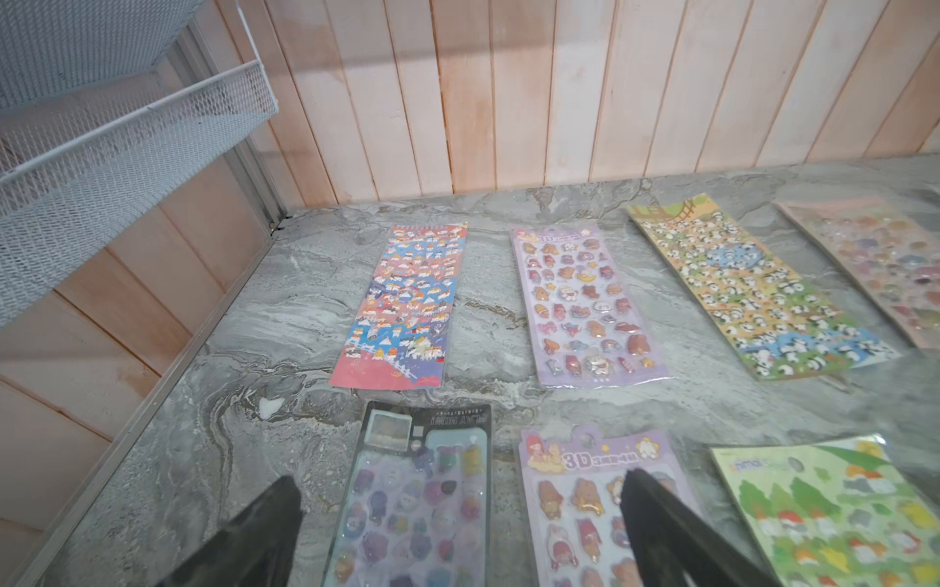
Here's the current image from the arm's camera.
* **left or right from the jaws to the dark-framed sheet near (x=417, y=508):** Left
* **the lilac sheet near (x=575, y=513) lateral side vs the fingertips:** Right
* **Image vertical correction to aim the jaws at the dark-framed sheet near (x=417, y=508):** Down
* **viewer distance to the lilac sheet near (x=575, y=513):** 19 centimeters
* **the dark-framed sheet near (x=417, y=508) distance to camera:** 20 centimeters
* **wrist frame vert delta from the gripper axis to the lilac sheet near (x=575, y=513):** Down 10 centimeters
